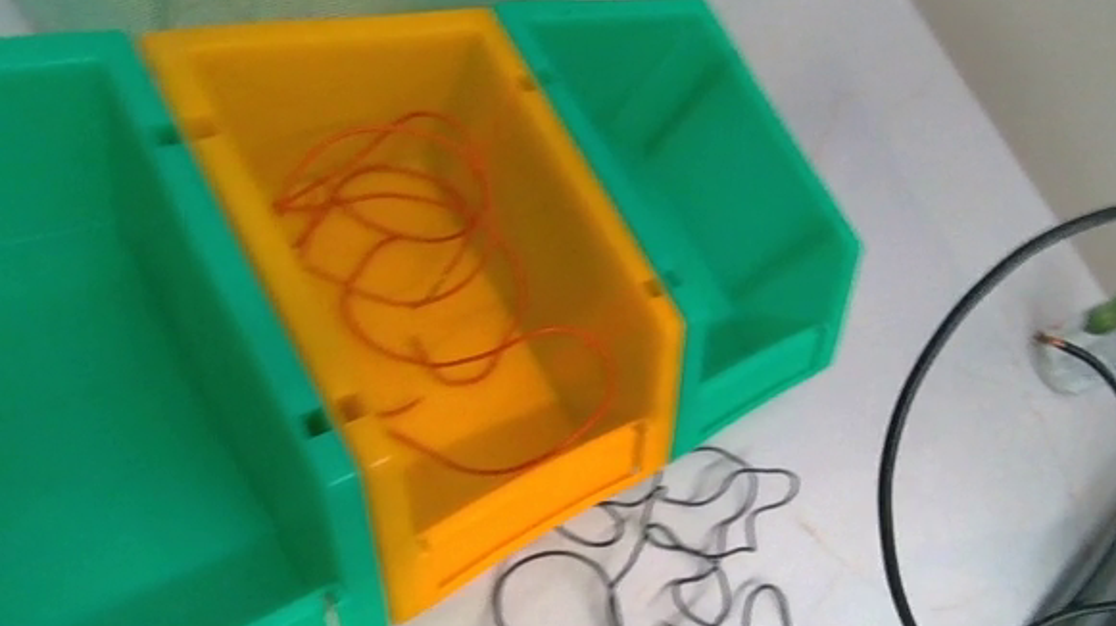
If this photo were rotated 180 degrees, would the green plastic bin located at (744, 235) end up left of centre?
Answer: yes
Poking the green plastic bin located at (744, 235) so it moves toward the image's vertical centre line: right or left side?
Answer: right
